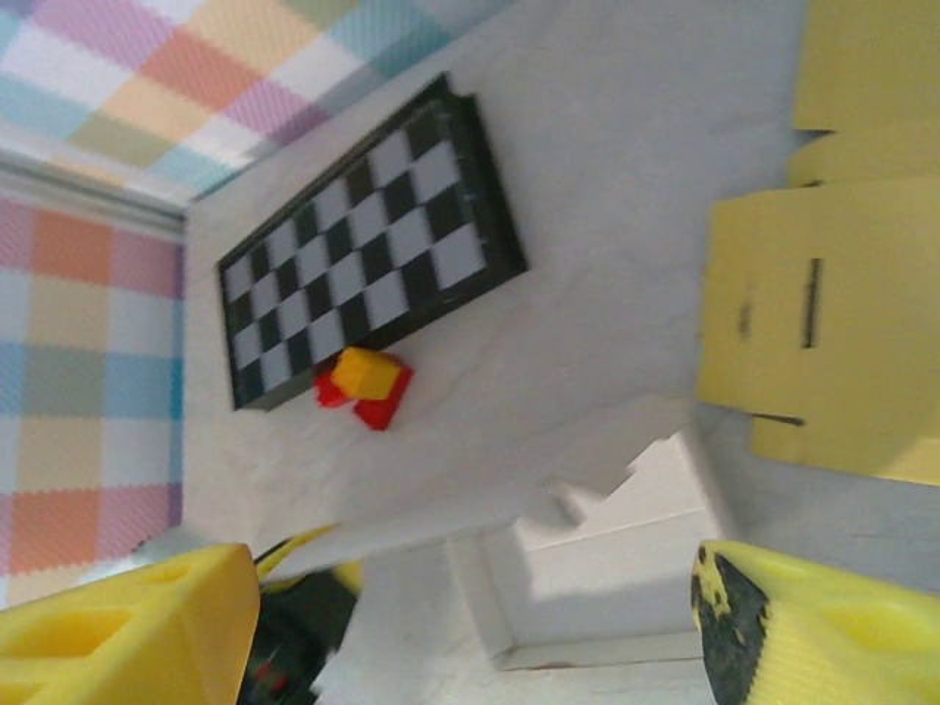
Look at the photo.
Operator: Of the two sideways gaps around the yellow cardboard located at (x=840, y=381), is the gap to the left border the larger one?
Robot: yes
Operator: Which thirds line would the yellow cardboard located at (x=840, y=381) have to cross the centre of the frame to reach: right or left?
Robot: left
